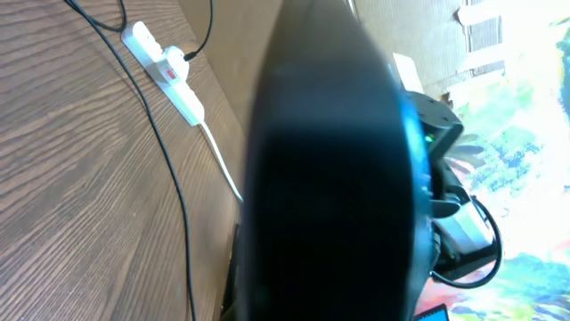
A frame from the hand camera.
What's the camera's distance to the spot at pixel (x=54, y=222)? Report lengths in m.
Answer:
0.255
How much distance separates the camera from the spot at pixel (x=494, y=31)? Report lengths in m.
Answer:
0.852
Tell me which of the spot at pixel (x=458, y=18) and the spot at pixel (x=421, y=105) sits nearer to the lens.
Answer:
spot at pixel (x=421, y=105)
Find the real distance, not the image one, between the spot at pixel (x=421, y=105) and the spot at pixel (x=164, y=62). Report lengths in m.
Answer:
0.409
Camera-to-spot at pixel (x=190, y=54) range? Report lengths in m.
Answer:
0.520
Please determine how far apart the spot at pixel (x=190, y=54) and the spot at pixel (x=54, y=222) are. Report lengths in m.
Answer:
0.363
